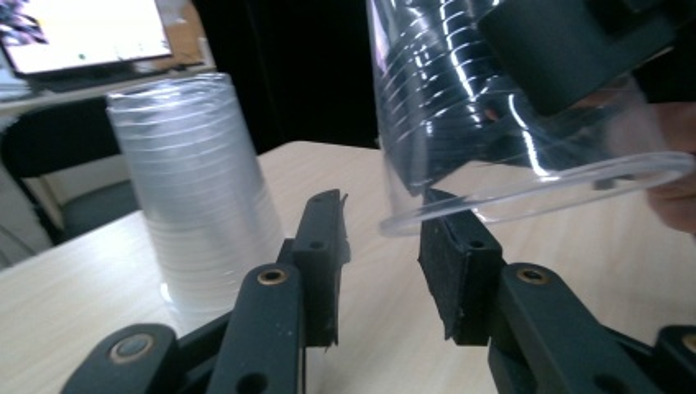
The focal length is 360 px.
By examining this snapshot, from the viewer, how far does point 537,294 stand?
0.215 ft

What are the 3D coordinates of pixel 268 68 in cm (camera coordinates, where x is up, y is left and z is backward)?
(46.1, 28.5, -126.7)

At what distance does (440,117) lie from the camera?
0.088 metres

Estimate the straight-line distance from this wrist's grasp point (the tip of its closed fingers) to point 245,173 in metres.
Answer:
0.074

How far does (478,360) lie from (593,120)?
0.190 metres

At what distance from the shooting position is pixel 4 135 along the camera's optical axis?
814 millimetres

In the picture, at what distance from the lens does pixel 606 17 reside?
0.070 meters

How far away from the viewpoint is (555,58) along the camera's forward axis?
6.6cm

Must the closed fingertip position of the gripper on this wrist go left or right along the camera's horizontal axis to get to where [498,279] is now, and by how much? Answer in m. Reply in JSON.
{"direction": "right", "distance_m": 0.022}

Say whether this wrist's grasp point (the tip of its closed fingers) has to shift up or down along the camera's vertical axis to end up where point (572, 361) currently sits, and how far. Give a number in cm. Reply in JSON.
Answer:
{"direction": "down", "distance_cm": 1.6}

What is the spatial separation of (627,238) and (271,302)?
0.356 metres

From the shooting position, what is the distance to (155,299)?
0.317m

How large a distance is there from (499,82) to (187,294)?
153mm

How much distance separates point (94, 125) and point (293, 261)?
105.1 centimetres

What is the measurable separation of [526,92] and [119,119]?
137mm

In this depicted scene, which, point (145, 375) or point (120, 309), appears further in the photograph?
point (120, 309)

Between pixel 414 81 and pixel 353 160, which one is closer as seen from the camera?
pixel 414 81

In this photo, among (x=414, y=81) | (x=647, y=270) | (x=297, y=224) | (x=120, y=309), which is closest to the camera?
(x=414, y=81)

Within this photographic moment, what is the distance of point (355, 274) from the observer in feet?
1.021

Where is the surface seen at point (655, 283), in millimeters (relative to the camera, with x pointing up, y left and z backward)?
(-63, -226, -260)

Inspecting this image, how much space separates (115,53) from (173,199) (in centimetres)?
200.4

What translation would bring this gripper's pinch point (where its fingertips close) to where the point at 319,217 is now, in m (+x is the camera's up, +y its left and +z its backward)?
(0.002, 0.017, 0.022)

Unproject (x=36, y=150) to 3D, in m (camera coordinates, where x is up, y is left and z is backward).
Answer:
(0.114, 0.749, -0.850)

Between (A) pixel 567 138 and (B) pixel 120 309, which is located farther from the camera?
(B) pixel 120 309

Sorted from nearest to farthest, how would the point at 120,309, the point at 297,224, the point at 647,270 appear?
1. the point at 647,270
2. the point at 120,309
3. the point at 297,224

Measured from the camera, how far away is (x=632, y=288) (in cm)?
25.8

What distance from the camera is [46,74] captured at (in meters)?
1.544
